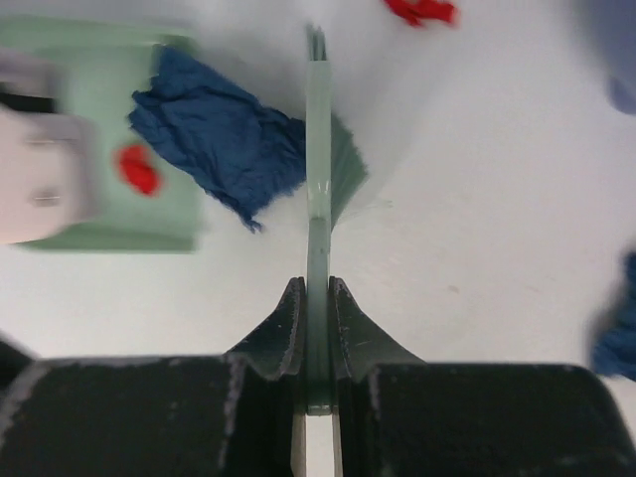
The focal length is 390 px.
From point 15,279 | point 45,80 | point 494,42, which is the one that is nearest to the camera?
point 45,80

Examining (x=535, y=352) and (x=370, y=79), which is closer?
(x=370, y=79)

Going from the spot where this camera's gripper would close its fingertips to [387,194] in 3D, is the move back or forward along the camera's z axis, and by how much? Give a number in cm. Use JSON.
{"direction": "forward", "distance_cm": 11.7}

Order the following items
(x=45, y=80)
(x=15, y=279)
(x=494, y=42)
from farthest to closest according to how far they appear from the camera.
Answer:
(x=15, y=279) → (x=494, y=42) → (x=45, y=80)

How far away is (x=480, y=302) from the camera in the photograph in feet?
0.942

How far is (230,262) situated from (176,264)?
39 millimetres

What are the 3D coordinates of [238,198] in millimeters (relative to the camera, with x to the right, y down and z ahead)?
(-55, -28, 252)

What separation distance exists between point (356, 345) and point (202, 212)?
21.3cm

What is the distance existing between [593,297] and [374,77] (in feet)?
0.744

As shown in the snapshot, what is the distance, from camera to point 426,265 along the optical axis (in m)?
0.280

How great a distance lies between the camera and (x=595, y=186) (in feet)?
0.867

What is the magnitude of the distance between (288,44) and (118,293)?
213mm

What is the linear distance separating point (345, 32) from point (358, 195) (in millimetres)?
103

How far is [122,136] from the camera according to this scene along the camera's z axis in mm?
258

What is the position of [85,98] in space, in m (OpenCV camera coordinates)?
(-0.155, -0.093, 0.252)

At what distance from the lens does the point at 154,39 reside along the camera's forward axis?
0.796 ft

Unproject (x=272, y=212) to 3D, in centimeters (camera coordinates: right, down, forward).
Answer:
(-3.5, -2.0, 27.1)

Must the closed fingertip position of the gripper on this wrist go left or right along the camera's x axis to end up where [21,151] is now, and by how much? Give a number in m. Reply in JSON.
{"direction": "left", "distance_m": 0.103}

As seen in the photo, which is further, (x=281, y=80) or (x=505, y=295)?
(x=505, y=295)

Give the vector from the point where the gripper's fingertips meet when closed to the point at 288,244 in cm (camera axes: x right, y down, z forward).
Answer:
(-2.3, -1.4, 12.7)

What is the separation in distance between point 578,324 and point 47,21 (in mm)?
420

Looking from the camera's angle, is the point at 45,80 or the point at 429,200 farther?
the point at 429,200

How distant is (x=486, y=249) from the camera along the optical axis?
277 millimetres

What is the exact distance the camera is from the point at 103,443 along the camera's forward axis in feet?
0.101

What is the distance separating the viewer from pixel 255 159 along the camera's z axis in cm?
24.3

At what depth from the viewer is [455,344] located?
11.66 inches

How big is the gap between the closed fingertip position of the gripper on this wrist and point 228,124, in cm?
13.7
